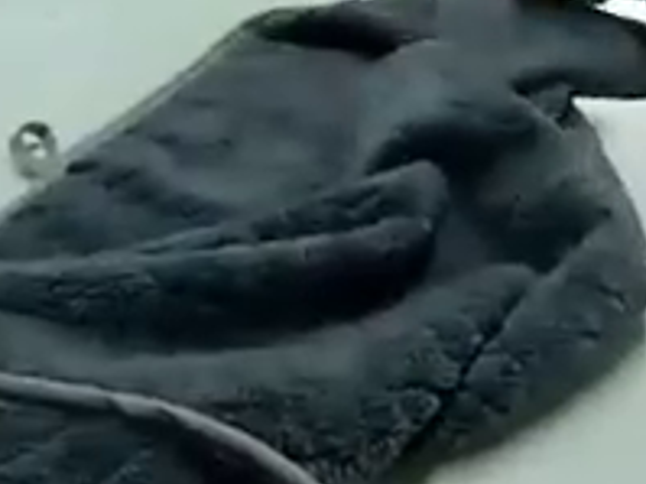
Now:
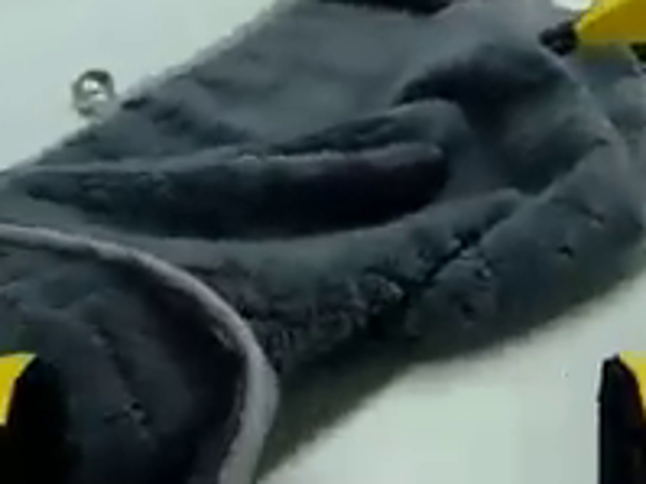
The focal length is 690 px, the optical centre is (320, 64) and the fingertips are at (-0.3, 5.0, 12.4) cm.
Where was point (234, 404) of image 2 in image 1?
out of view
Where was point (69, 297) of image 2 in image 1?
[99, 472]
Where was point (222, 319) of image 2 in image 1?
[291, 483]
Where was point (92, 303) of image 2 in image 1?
[129, 477]
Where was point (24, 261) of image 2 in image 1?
[24, 421]
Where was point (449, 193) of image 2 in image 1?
[442, 267]
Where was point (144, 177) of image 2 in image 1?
[128, 279]
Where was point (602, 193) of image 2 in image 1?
[616, 269]
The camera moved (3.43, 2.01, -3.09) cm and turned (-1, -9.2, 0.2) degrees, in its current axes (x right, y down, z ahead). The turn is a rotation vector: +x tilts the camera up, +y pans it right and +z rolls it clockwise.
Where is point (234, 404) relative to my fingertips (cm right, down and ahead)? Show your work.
In image 1: out of view, so can't triangulate
Depth ~ 12.9 cm
Right of the camera ~ -1.8 cm
Down from the camera ~ 7.0 cm
From the fingertips = (right, down, depth) - fingertips = (-1.8, 7.0, 12.9) - (-0.3, 5.0, 12.4) = (-1.5, 2.0, 0.5) cm
Between the fingers? no
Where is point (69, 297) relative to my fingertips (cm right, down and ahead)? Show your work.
In image 1: (99, 472)
Lens distortion: significant, but it mostly cancels in the depth
Without the rotation = (99, 472) rotated by (1, 9.2, -0.2) degrees = (219, 442)
Shift in x = 219 - 69 = 150 px
Pixels from centre = 219 - 320 = -101 px
Depth = (focal length * move right - pixels from centre * move ahead) / shift = (690 * 3.43 - (-101) * (-3.09)) / 150 = (2366.7 - 312.09) / 150 = 2054.61 / 150 = 13.7 cm
Right of the camera ~ -5.4 cm
Down from the camera ~ 5.0 cm
From the fingertips = (right, down, depth) - fingertips = (-5.4, 5.0, 13.7) - (-0.3, 5.0, 12.4) = (-5.1, 0.0, 1.3) cm
Between the fingers? no
